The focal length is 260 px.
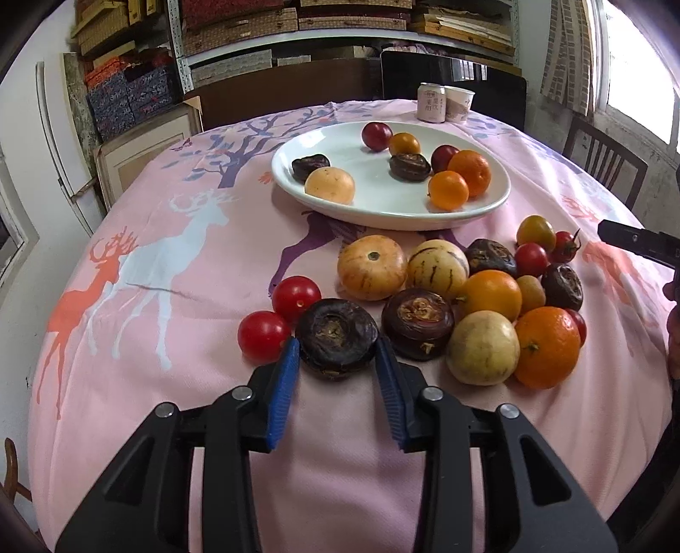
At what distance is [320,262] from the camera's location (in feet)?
0.632

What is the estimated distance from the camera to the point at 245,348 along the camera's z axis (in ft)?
0.411

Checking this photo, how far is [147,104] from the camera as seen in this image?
2.740ft

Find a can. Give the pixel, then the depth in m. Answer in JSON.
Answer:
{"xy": [430, 101], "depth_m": 0.434}

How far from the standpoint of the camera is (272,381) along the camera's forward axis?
84mm

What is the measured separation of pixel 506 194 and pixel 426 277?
0.428 feet

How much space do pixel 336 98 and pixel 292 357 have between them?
1.284 meters

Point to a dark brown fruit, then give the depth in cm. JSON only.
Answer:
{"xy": [335, 337], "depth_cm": 11.7}

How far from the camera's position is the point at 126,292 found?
7.03 inches

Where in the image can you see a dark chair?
[603,166]

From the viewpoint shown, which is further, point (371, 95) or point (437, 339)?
point (371, 95)

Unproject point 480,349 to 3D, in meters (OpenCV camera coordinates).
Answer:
(0.062, 0.029, 0.097)

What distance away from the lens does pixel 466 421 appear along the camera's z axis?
0.061 m

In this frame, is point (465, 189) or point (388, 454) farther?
point (465, 189)

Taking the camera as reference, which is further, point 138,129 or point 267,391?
point 138,129

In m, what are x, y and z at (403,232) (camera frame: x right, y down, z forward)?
(0.054, -0.038, 0.202)

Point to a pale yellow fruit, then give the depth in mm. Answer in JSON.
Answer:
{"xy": [330, 185], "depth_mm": 198}

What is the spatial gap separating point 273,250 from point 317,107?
1.750 ft

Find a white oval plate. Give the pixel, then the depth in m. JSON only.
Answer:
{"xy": [383, 212], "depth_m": 0.170}

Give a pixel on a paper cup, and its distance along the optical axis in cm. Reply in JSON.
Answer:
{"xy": [458, 103], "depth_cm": 43.0}

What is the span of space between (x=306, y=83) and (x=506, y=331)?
4.202 feet

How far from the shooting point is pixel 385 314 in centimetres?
13.6

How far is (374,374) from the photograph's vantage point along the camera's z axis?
0.131 m
